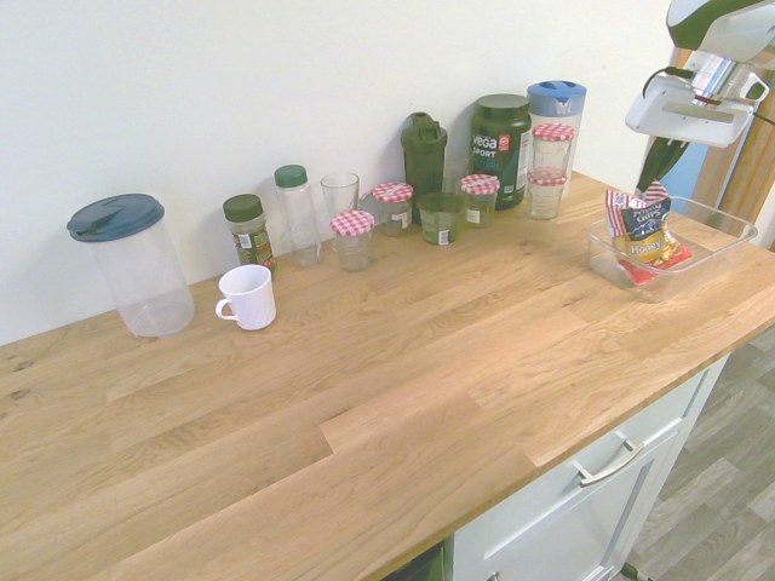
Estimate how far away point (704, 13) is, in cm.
55.8
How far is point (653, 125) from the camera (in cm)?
73.6
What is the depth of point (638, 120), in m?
0.728
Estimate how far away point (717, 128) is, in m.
0.758
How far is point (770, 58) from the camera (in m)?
0.592
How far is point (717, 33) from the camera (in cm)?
57.8
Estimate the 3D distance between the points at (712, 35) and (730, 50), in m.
0.036
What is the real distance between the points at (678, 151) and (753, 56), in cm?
19.9
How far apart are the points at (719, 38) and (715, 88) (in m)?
0.126
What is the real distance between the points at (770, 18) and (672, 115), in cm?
18.0
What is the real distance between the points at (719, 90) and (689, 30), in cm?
15.2
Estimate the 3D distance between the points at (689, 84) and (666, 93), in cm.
4.0
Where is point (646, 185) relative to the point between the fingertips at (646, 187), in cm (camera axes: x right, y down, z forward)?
-0.6, 0.0, -1.1
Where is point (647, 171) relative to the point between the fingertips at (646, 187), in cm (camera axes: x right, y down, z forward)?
-0.7, -2.3, -1.7
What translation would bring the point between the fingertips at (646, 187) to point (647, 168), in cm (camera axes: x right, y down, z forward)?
-0.7, -2.7, -1.8
